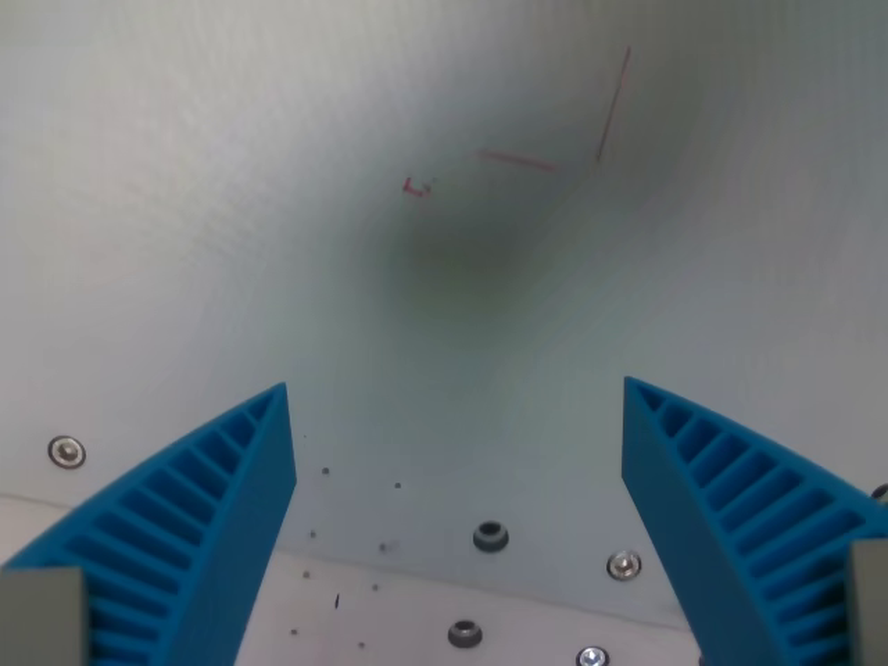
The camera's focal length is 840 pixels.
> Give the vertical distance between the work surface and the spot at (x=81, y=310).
0.0 centimeters
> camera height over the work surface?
36.3 centimeters
